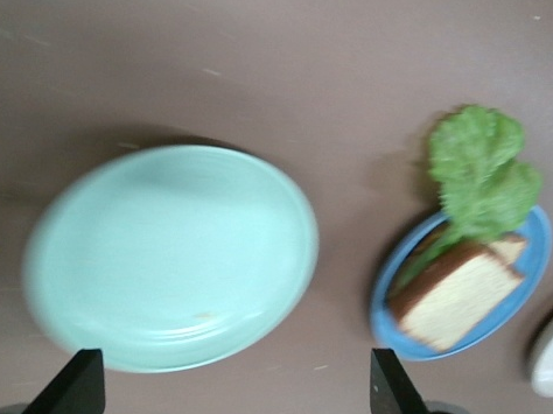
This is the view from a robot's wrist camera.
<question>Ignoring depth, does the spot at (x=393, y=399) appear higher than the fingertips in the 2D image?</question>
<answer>No</answer>
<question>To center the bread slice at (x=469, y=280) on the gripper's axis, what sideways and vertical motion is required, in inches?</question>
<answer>7.6 in right / 1.7 in down</answer>
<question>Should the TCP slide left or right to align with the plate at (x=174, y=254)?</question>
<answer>Left</answer>
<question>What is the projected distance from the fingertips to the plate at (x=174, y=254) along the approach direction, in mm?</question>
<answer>178 mm</answer>
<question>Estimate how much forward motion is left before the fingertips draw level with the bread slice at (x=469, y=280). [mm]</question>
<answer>240 mm</answer>
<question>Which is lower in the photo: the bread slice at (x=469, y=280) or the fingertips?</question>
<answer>The fingertips</answer>
